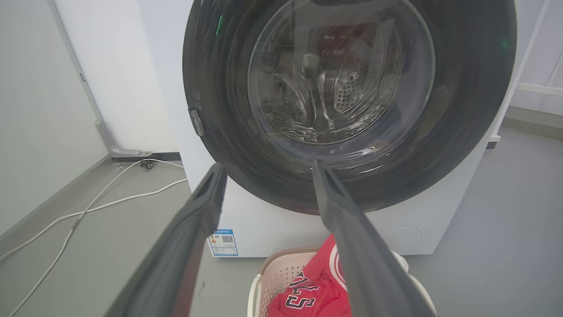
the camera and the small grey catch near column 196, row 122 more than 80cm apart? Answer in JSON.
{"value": false}
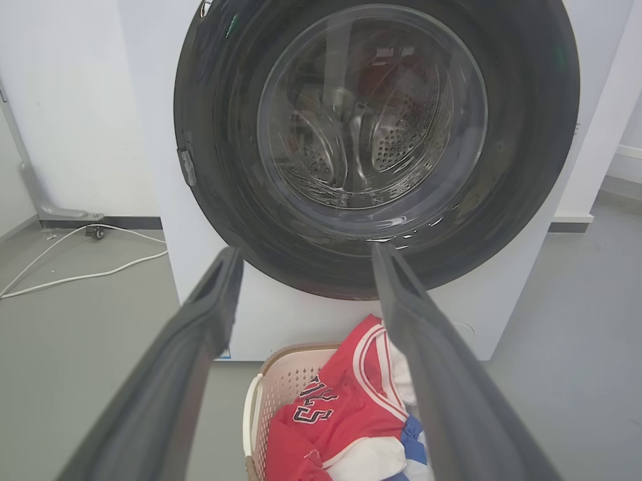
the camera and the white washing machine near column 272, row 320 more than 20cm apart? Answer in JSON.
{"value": true}
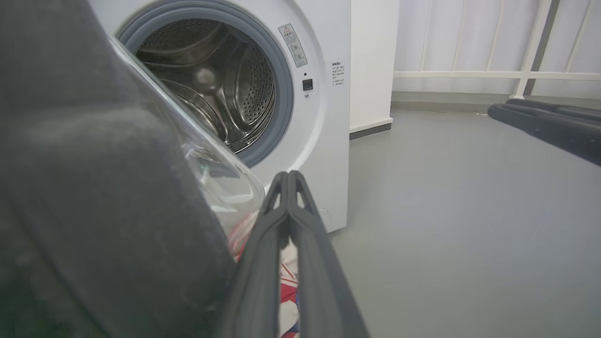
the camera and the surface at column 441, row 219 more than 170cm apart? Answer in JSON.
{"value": false}
